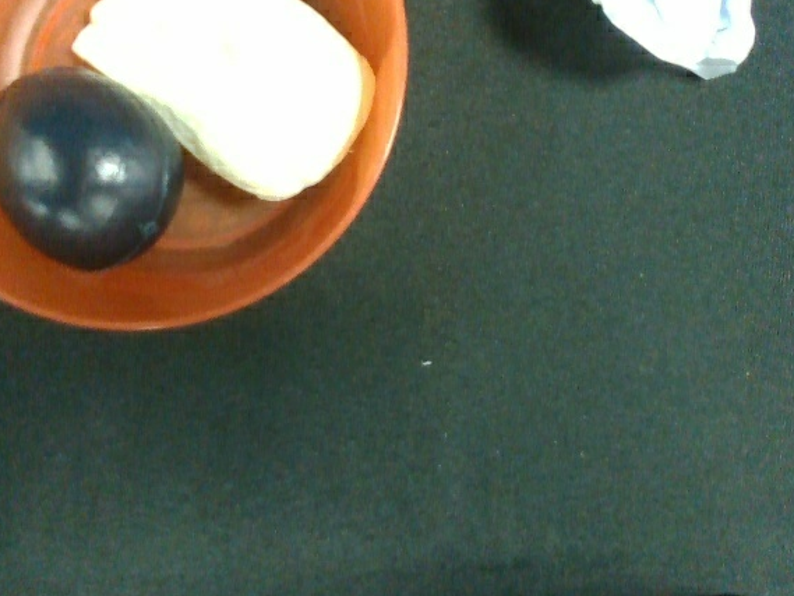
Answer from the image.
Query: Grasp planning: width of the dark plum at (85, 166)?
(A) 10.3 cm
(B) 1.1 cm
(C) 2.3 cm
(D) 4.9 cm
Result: (D) 4.9 cm
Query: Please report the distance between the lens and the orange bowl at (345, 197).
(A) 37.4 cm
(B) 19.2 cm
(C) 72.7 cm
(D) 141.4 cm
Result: (B) 19.2 cm
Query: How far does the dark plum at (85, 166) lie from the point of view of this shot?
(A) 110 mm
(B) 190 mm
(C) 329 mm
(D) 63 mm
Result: (B) 190 mm
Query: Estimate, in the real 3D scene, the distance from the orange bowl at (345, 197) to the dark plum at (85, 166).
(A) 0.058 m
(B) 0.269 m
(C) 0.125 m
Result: (A) 0.058 m
